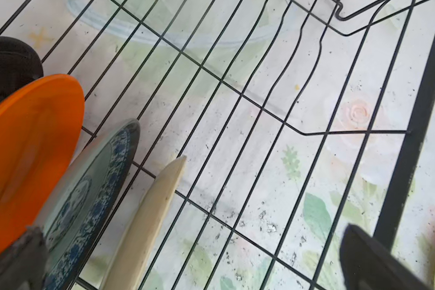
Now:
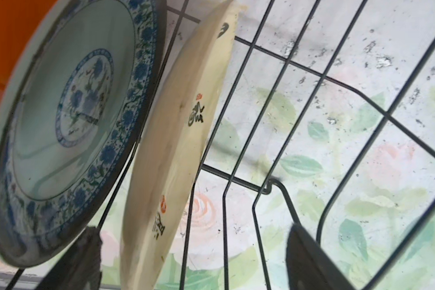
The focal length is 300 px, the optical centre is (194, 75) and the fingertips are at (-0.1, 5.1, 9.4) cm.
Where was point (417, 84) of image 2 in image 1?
[294, 249]
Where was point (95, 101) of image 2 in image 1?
[74, 216]
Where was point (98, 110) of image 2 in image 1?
[71, 222]
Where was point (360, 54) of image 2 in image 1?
[256, 219]
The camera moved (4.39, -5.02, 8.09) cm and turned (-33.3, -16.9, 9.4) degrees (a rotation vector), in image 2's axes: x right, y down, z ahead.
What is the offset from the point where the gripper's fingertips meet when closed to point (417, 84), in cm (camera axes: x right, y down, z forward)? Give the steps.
Match in image 1: (294, 249)
Lens distortion: small, but non-square pixels can throw off triangulation
Depth by eye ≈ 22.6 cm
Right of the camera = (x - centre x) * depth / focal length = (417 - 194) * 22.6 / 300 = 16.8 cm
Down from the camera = (y - centre y) * depth / focal length = (84 - 75) * 22.6 / 300 = 0.7 cm
Offset = (right, down, depth) - fingertips = (16.8, 0.7, 22.6) - (-0.1, 5.1, 9.4) = (16.9, -4.4, 13.2) cm
If I closed now, would that point be between the fingertips? no
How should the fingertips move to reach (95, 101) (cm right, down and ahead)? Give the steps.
Match in image 1: (74, 216)
Lens distortion: small
With the camera's turn undone = (74, 216) rotated by (33.3, 16.9, -9.4) degrees = (184, 37)
Shift in x = 184 - 95 = 89 px
Pixels from centre = 184 - 194 = -10 px
Depth = (focal length * move right - pixels from centre * move ahead) / shift = (300 * 4.39 - (-10) * 8.09) / 89 = (1317 - (-80.9)) / 89 = 1397.9 / 89 = 15.7 cm
Right of the camera = (x - centre x) * depth / focal length = (95 - 194) * 15.7 / 300 = -5.2 cm
Down from the camera = (y - centre y) * depth / focal length = (101 - 75) * 15.7 / 300 = 1.4 cm
Offset = (right, down, depth) - fingertips = (-5.2, 1.4, 15.7) - (-0.1, 5.1, 9.4) = (-5.1, -3.7, 6.3) cm
If I closed now, would that point be between the fingertips? no
